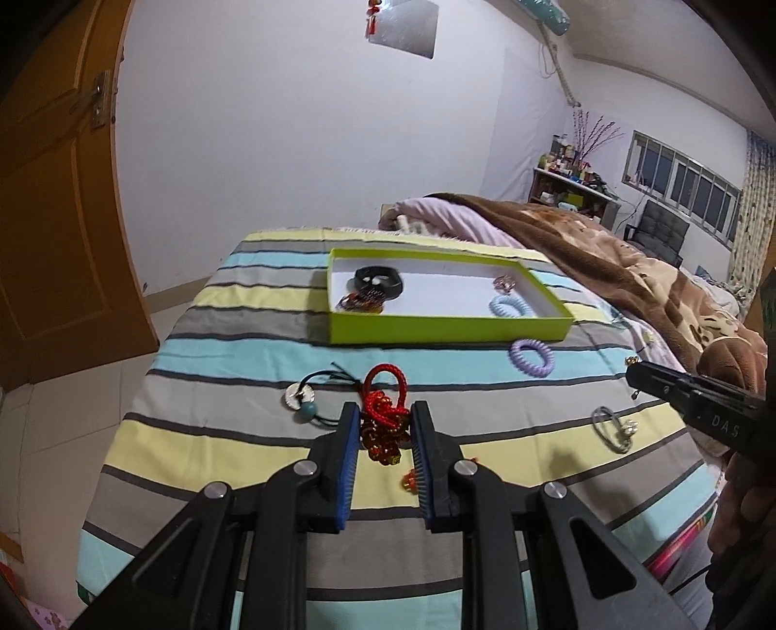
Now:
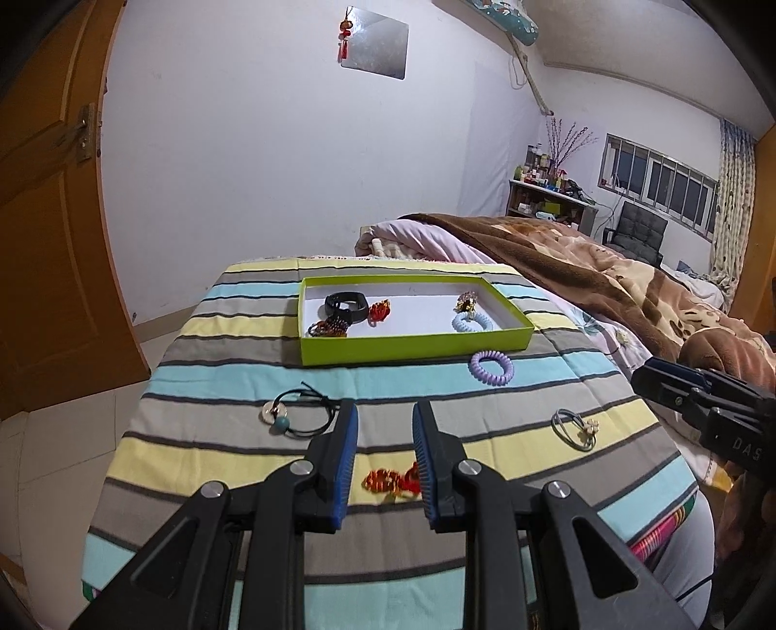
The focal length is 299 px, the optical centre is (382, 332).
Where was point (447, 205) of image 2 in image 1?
[471, 189]
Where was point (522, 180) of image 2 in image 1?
[546, 168]
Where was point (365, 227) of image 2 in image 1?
[388, 204]
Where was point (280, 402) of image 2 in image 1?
[306, 385]
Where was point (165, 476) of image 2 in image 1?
[170, 467]
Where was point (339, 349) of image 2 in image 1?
[371, 327]
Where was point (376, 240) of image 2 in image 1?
[402, 217]
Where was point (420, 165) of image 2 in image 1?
[445, 146]
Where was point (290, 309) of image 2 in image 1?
[315, 282]
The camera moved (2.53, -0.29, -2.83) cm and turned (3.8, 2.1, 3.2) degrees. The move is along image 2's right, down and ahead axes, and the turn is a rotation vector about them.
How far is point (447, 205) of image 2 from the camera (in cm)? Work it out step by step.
Match in image 1: (471, 189)
Lens distortion: too large to triangulate
Estimated depth ≈ 183.1 cm
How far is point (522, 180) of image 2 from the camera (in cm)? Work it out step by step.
Match in image 1: (546, 168)
Lens distortion: too large to triangulate
Estimated depth ≈ 209.1 cm
